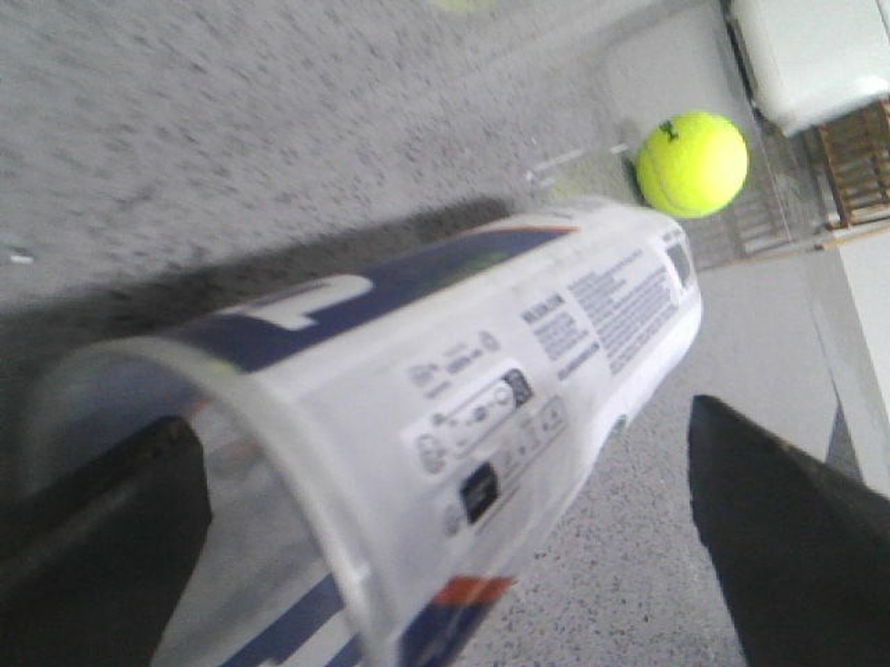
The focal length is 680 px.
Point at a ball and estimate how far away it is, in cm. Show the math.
Location: (693, 156)
Endpoints: (636, 164), (747, 164)
Apparent span = 747 − 636 = 111 px
True span ≈ 6.6 cm
Depth = focal length × true span ÷ apparent span = 680 × 6.6 ÷ 111 = 40.4 cm
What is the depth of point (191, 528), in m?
0.092
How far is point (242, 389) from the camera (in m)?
0.091
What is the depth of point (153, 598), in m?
0.085
